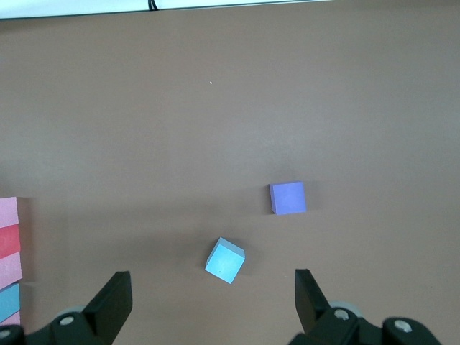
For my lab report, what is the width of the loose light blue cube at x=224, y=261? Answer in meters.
About 0.067 meters, judging by the image.
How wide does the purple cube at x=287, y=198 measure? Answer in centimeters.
Something like 6.6 centimeters.
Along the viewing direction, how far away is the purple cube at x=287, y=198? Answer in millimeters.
About 545 millimeters.
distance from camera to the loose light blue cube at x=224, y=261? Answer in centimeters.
Estimated at 55.0 centimeters.
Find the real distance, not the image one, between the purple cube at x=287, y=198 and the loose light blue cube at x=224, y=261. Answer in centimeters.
The distance is about 17.7 centimeters.
